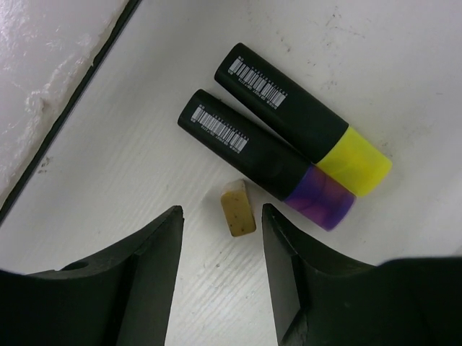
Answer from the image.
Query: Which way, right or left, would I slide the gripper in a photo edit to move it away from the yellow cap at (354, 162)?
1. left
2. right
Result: 1. left
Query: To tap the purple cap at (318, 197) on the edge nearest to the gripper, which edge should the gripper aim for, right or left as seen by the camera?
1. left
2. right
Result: 1. left
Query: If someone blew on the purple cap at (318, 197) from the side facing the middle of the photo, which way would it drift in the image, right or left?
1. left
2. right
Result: 2. right
